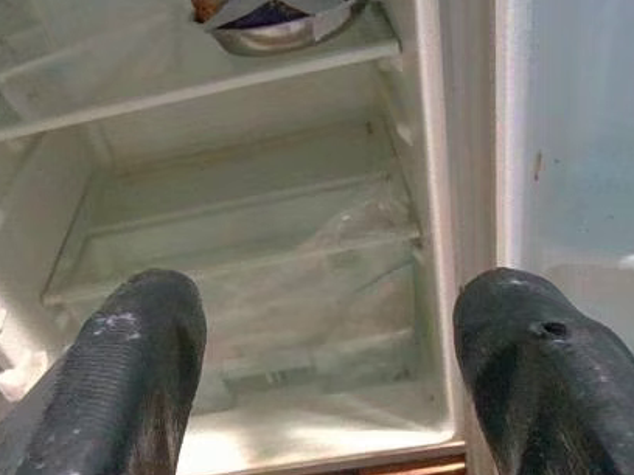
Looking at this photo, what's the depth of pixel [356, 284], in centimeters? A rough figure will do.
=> 62
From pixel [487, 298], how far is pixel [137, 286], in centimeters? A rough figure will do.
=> 5
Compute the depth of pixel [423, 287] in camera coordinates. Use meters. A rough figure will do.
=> 0.60
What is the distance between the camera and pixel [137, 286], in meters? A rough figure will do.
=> 0.09
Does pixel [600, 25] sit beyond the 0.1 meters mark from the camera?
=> Yes.
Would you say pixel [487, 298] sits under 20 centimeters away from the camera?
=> Yes.
